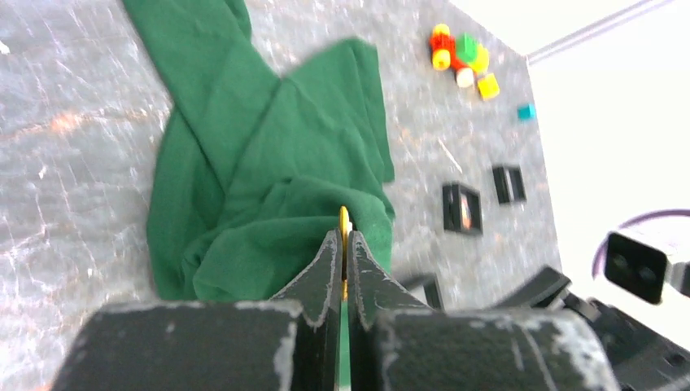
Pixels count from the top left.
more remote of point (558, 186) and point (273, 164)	point (558, 186)
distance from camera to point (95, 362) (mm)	30
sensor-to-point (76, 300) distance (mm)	228
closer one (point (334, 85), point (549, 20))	point (334, 85)
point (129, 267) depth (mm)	250
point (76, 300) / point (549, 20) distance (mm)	907
